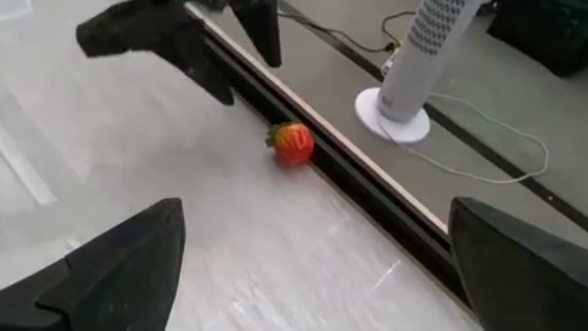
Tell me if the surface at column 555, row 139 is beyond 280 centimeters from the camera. No
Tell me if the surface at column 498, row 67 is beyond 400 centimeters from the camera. No
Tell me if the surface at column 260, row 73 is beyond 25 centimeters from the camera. Yes
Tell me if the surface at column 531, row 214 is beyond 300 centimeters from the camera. No
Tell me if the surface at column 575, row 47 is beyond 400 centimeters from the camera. No
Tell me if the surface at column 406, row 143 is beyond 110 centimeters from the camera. Yes
